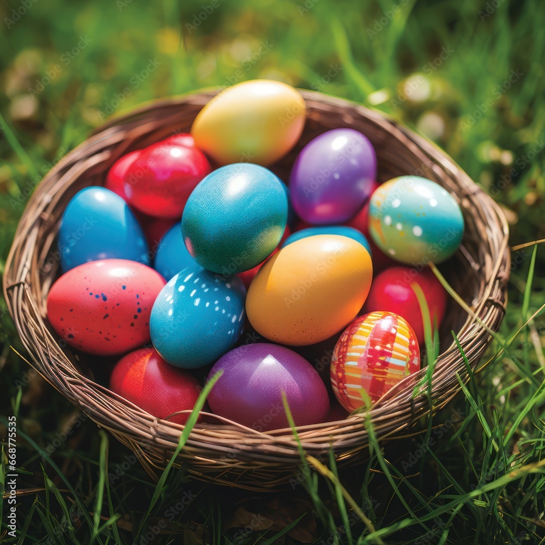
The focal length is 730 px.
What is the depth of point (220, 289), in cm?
31.3
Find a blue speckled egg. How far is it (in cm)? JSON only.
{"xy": [235, 217], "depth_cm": 30.4}
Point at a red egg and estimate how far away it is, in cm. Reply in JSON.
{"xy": [104, 305], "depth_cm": 31.3}
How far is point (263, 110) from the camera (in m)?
0.35
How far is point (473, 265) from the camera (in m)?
0.34
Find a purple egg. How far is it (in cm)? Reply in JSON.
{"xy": [266, 387], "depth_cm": 29.6}
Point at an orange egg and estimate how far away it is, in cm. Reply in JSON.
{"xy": [310, 289], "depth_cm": 30.6}
